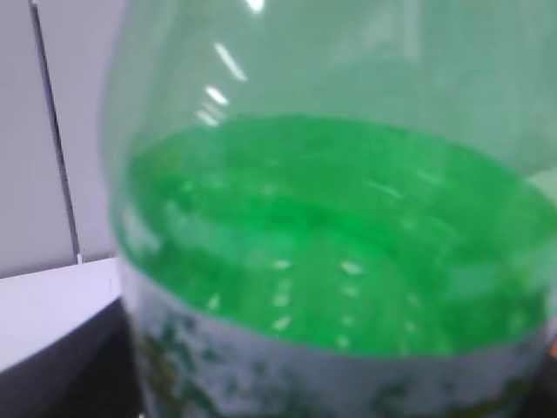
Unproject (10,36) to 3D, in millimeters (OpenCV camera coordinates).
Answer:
(-130, -77, 207)

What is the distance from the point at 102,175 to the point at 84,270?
68 mm

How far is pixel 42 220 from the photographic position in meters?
0.250

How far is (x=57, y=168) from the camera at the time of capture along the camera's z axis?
0.812 ft

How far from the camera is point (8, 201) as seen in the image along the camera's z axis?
9.35 inches

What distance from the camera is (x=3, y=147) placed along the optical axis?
0.741 ft

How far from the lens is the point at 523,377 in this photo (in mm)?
72

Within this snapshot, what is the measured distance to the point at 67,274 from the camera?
0.214 meters

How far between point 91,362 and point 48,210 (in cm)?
20.0

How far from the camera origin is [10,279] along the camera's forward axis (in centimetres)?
20.6

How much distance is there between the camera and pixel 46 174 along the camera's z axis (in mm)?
244

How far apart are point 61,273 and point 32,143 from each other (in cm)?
7.4

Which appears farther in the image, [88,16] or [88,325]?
[88,16]

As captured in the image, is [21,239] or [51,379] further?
[21,239]

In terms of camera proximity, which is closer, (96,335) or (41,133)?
(96,335)

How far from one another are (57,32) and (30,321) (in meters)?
0.142

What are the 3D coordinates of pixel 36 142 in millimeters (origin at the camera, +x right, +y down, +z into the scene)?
(-133, -30, 234)
